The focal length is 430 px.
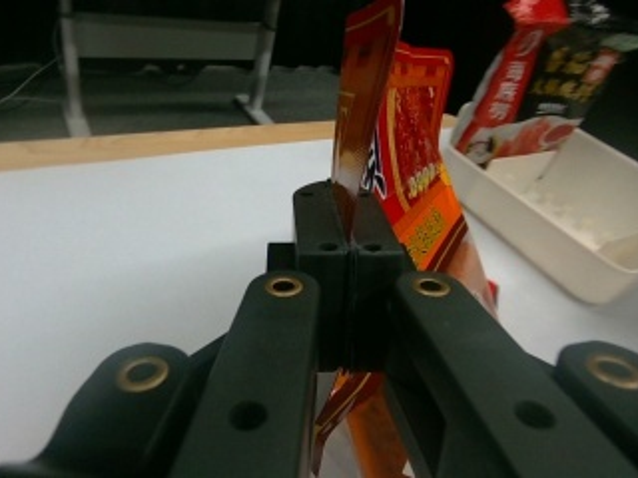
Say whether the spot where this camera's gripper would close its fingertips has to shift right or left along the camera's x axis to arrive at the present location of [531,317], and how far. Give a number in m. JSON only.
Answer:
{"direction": "right", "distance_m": 0.179}

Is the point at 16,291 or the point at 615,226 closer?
the point at 16,291

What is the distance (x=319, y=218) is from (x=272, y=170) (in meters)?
0.347

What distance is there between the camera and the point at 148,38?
5.214ft

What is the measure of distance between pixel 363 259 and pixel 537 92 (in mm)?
443

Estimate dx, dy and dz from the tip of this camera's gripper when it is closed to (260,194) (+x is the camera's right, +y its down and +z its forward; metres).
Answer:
(-0.056, -0.037, 0.296)

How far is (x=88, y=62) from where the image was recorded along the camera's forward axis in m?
1.908

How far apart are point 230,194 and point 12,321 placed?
7.82 inches

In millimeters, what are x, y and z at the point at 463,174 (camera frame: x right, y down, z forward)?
(153, -69, 465)

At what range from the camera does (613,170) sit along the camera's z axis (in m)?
0.474

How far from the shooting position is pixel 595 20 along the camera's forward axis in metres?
0.398

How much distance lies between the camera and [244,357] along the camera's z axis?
0.060 metres

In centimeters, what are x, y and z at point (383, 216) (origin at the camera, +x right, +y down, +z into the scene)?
(1.5, -0.5, 10.3)

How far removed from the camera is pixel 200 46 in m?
1.732

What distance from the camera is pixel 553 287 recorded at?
0.413 meters

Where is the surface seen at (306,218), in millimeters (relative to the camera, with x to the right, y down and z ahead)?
(-3, -5, 103)

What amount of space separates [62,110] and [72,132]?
0.661ft

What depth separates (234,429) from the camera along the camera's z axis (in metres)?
0.048

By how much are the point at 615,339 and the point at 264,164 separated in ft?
1.173

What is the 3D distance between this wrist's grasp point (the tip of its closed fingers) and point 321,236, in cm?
1.4

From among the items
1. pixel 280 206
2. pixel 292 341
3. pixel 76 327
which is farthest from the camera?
pixel 280 206

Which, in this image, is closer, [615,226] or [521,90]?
[521,90]

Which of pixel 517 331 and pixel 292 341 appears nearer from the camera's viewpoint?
pixel 292 341

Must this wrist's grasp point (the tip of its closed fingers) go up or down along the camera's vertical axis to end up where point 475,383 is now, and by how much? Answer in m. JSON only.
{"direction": "down", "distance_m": 0.023}

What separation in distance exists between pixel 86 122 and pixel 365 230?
5.779 feet

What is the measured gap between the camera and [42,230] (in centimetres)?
30.1

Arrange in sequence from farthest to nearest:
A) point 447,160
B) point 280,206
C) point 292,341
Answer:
point 447,160 → point 280,206 → point 292,341
